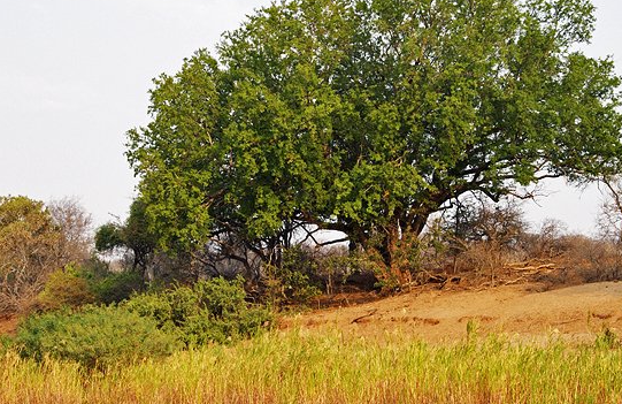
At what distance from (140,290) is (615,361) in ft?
70.9

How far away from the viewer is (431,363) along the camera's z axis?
975 cm

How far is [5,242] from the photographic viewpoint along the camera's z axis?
101ft

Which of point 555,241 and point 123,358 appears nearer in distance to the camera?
point 123,358

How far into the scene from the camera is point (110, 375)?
1289cm

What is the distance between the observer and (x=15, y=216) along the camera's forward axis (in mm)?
33097

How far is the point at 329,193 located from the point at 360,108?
10.4ft

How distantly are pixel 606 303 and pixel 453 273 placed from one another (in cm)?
690

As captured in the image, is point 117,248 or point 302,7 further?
point 117,248

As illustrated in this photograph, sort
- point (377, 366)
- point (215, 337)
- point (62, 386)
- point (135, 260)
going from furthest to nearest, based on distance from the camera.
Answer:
1. point (135, 260)
2. point (215, 337)
3. point (62, 386)
4. point (377, 366)

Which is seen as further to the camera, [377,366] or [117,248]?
[117,248]

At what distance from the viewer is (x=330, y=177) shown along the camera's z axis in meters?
23.2

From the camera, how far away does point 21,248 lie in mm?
30453

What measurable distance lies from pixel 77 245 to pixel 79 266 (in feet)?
15.1

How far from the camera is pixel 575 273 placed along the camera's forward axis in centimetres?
2237

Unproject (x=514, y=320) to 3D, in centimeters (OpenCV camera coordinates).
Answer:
(483, 281, 1873)

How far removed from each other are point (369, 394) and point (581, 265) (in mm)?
15176

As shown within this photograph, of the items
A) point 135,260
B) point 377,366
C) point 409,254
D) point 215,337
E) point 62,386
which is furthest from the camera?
point 135,260

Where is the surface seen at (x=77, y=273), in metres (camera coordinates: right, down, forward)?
(-8.70, 2.66, 29.92)

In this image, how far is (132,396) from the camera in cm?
1156

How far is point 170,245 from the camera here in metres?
25.1

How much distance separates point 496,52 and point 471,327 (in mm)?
14359

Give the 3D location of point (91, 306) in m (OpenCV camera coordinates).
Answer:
(-5.81, 2.77, 21.24)
